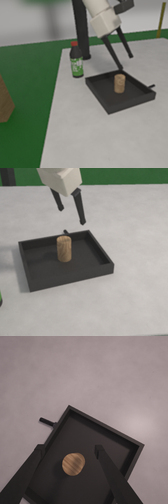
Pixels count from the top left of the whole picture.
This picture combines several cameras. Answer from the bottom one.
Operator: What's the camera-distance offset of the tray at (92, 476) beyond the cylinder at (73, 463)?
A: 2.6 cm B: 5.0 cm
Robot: B
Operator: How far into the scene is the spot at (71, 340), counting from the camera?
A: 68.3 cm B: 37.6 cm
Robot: B
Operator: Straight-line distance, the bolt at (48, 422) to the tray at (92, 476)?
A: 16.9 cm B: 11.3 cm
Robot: A
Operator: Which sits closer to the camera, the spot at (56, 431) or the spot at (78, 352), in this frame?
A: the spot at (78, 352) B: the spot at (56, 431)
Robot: B
